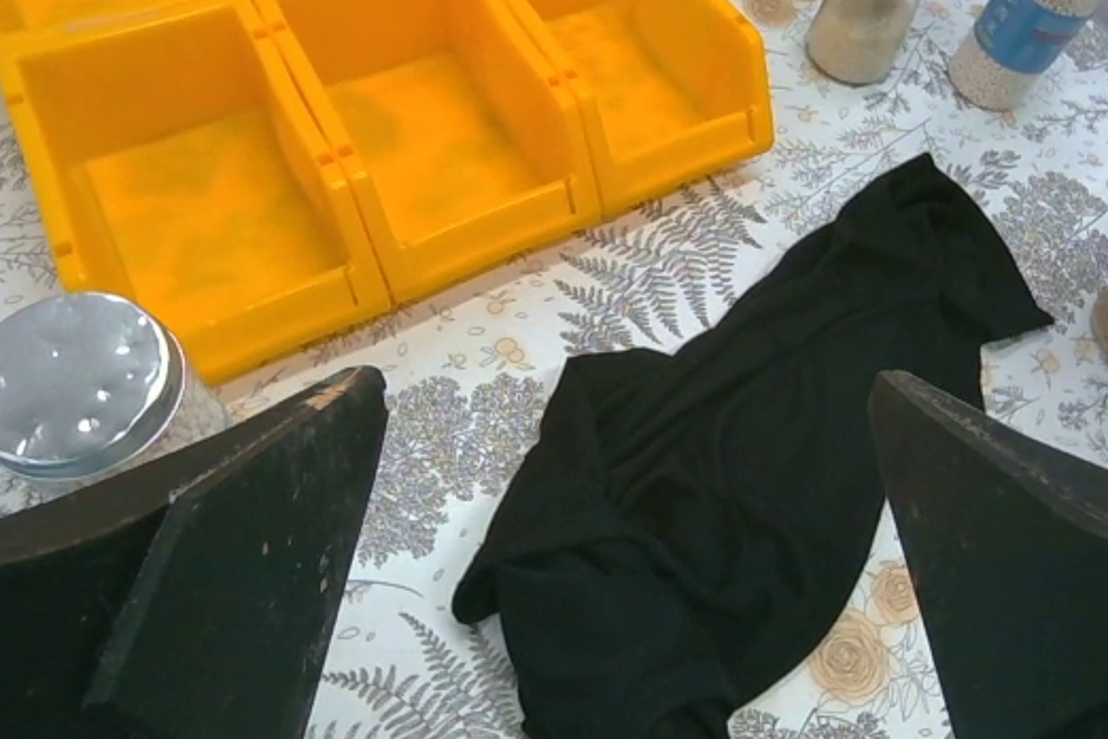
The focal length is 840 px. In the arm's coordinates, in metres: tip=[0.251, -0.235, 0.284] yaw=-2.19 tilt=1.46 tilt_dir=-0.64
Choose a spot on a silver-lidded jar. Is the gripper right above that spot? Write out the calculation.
Silver-lidded jar: at (88, 389)
Going straight down, the gripper lands at: (531, 634)
Gap right in the picture ≈ -0.144 m
Gap up in the picture ≈ 0.041 m
Picture right, in the arm's axes = (cos(yaw), sin(yaw)) = (cos(-2.19), sin(-2.19)) = (-0.580, -0.814)
Picture up, in the arm's axes = (-sin(yaw), cos(yaw)) = (0.814, -0.580)
Move = gap right × picture right + gap up × picture up = -0.144 × (-0.580, -0.814) + 0.041 × (0.814, -0.580) = (0.117, 0.093) m
Goal = tip + move = (0.251, -0.235) + (0.117, 0.093) = (0.368, -0.142) m
Length of the move = √(0.117² + 0.093²) = 0.149 m
Lined up (within 0.02 m)? 0.149 ≥ 0.02, so no
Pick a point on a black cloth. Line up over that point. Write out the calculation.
Black cloth: at (678, 546)
Going straight down, the gripper lands at: (531, 634)
Gap right in the picture ≈ 0.063 m
Gap up in the picture ≈ 0.041 m
Picture right, in the arm's axes = (cos(yaw), sin(yaw)) = (cos(-2.19), sin(-2.19)) = (-0.580, -0.814)
Picture up, in the arm's axes = (-sin(yaw), cos(yaw)) = (0.814, -0.580)
Move = gap right × picture right + gap up × picture up = 0.063 × (-0.580, -0.814) + 0.041 × (0.814, -0.580) = (-0.003, -0.075) m
Goal = tip + move = (0.251, -0.235) + (-0.003, -0.075) = (0.248, -0.310) m
Length of the move = √((-0.003)² + (-0.075)²) = 0.075 m
Lined up before moving (within 0.02 m)? 0.075 ≥ 0.02, so no
